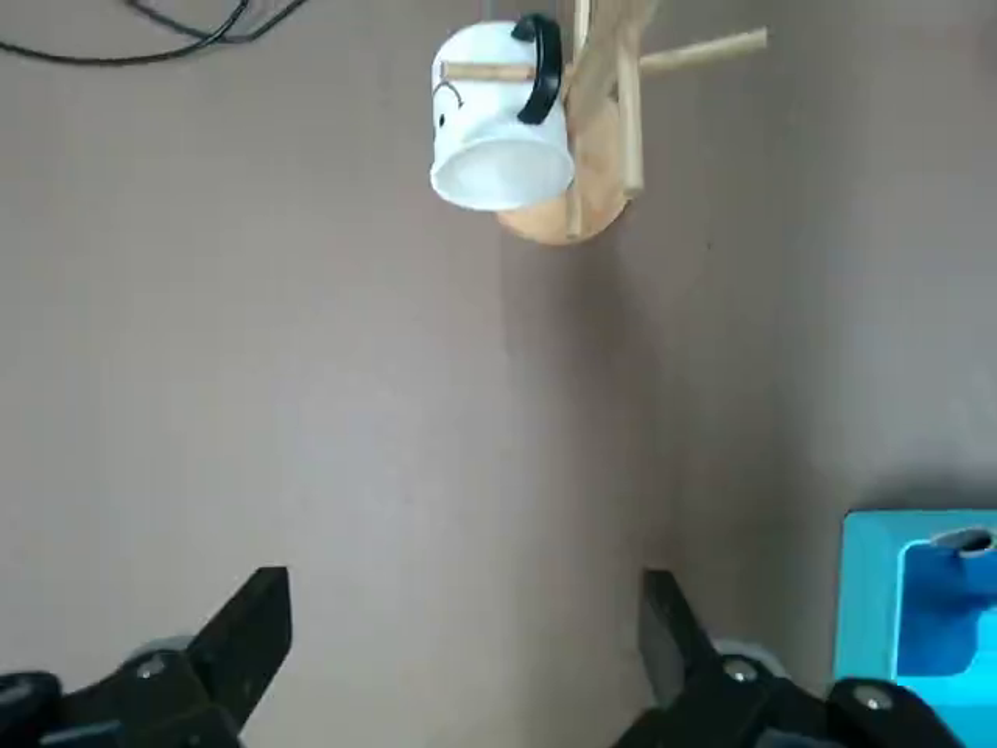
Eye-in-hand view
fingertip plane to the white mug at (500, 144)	9 inches
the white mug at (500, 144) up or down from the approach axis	up
